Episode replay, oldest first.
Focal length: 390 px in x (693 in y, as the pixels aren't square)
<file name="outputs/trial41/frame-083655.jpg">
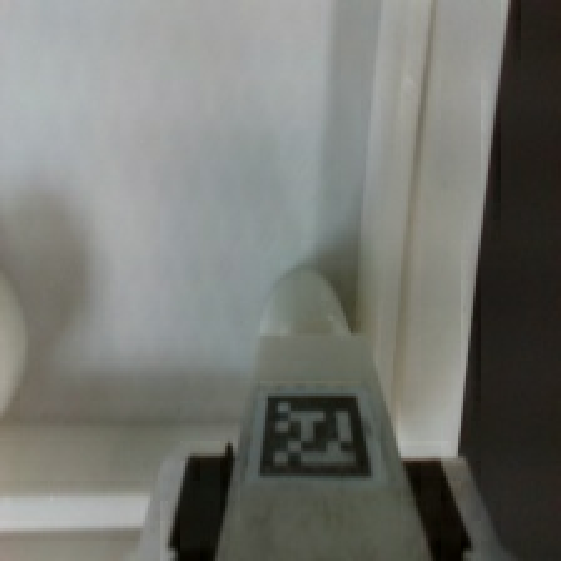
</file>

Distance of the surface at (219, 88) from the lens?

13.2 cm

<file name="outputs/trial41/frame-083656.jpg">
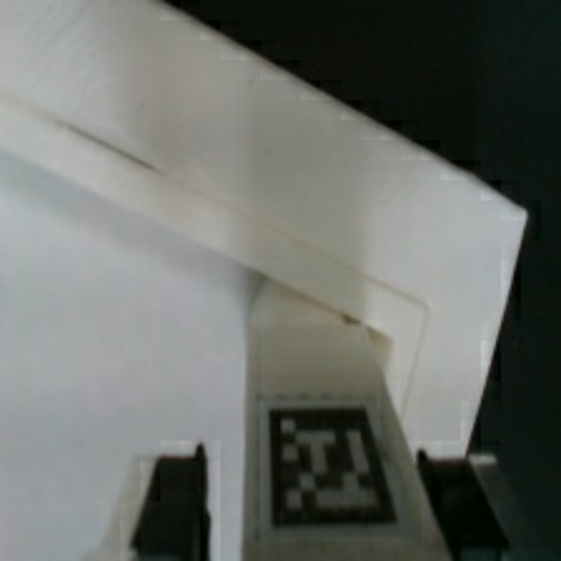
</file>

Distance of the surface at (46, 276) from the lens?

12.3 cm

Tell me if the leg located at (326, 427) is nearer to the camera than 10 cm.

yes

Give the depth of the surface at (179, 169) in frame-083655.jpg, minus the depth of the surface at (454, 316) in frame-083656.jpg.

3.0 cm

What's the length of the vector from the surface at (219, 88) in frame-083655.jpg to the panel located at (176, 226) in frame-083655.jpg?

3.1 cm

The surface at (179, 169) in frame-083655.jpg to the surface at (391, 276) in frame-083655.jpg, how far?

7.3 cm

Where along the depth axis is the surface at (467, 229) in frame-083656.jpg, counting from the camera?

10.1 cm

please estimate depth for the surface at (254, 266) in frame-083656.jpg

9.9 cm

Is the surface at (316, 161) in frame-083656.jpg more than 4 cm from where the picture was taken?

yes

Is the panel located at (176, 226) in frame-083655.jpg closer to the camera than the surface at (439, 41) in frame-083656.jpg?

no

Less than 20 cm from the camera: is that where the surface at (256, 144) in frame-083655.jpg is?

yes

